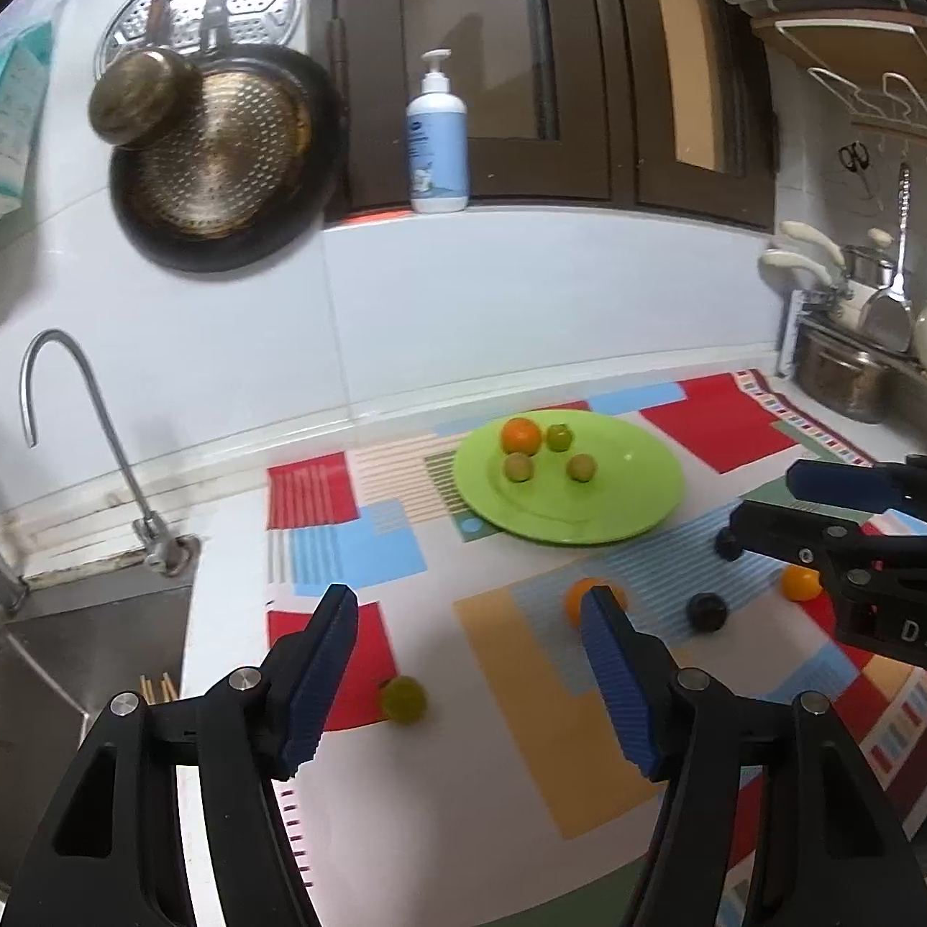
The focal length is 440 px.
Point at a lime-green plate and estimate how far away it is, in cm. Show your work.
Position in the image: (639, 483)
Edge pixels: (453, 467), (683, 486)
Span in the image = √((683 - 453)² + (486 - 467)²) = 231 px
Actual span ≈ 21.4 cm
Distance = focal length × actual span / span in the image = 440 × 21.4 / 231 = 40.8 cm
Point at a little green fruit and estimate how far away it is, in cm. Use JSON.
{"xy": [559, 435], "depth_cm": 43.8}
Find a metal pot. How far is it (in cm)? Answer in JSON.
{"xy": [843, 376], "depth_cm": 48.6}
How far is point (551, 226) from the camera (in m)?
0.410
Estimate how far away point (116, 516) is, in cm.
38.6
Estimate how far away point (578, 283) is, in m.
0.458
